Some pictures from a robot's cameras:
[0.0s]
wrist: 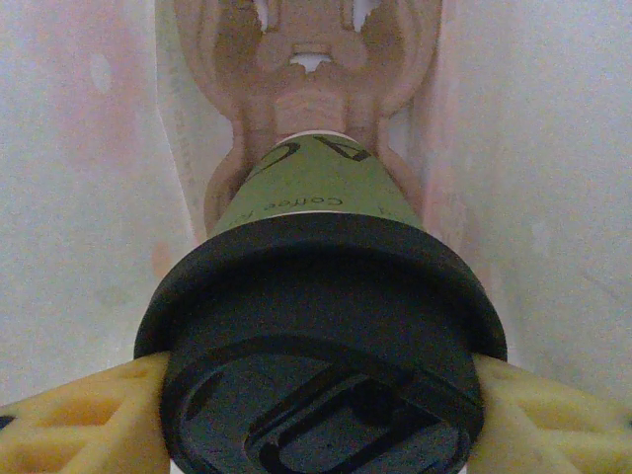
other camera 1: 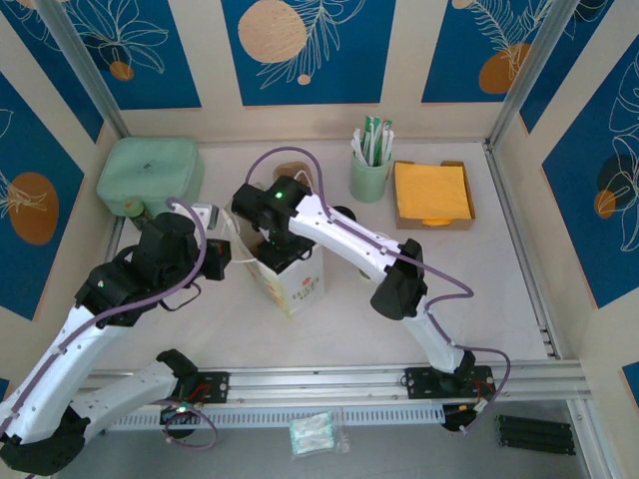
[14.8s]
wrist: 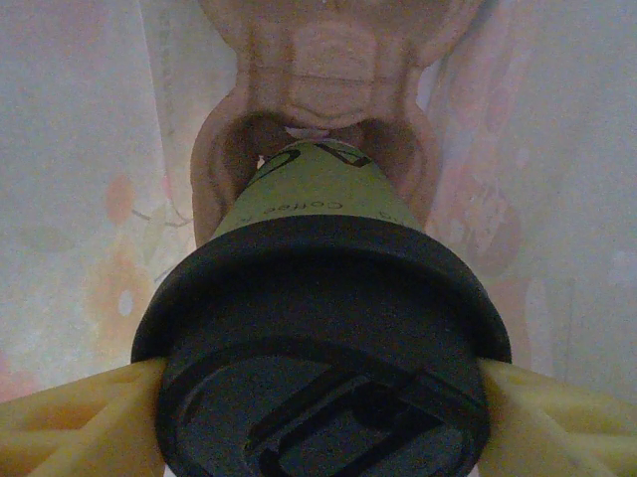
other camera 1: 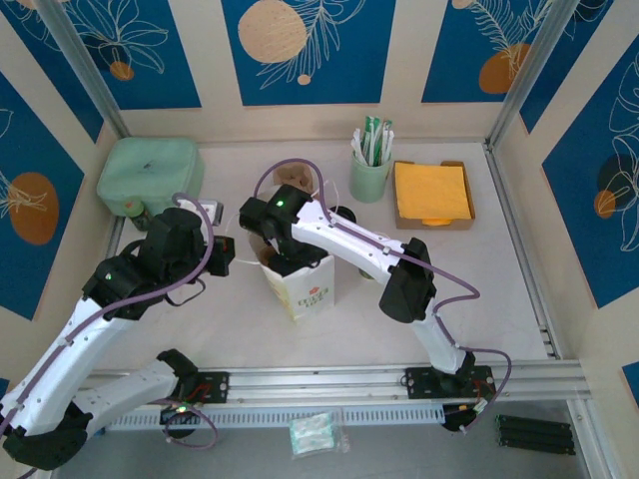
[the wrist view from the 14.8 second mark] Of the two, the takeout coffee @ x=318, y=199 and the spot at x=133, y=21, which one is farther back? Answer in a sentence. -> Measured from the camera, the farther of the takeout coffee @ x=318, y=199 and the spot at x=133, y=21 is the spot at x=133, y=21.
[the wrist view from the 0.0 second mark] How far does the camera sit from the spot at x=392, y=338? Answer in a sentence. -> The range from the camera to the spot at x=392, y=338 is 2.6 in.
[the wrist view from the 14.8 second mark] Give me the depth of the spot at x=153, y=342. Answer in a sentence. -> Along the camera's viewing axis, the spot at x=153, y=342 is 3.4 in out.
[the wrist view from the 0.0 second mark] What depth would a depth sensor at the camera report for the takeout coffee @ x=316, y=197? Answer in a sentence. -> The distance from the camera to the takeout coffee @ x=316, y=197 comes out to 3.8 in.
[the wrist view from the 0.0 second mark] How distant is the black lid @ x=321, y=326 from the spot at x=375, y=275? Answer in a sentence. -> The direct distance between the spot at x=375, y=275 and the black lid @ x=321, y=326 works out to 0.7 in.
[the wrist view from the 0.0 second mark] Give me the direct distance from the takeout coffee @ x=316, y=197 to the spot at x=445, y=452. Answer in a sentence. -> The actual distance between the takeout coffee @ x=316, y=197 and the spot at x=445, y=452 is close to 2.5 in.
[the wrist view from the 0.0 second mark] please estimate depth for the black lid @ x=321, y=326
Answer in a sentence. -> The range from the camera to the black lid @ x=321, y=326 is 2.6 in.
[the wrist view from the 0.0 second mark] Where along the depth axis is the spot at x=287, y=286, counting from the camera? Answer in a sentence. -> The distance from the camera to the spot at x=287, y=286 is 2.8 in.
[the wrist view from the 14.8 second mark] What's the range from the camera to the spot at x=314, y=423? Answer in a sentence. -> The spot at x=314, y=423 is at a depth of 3.0 in.
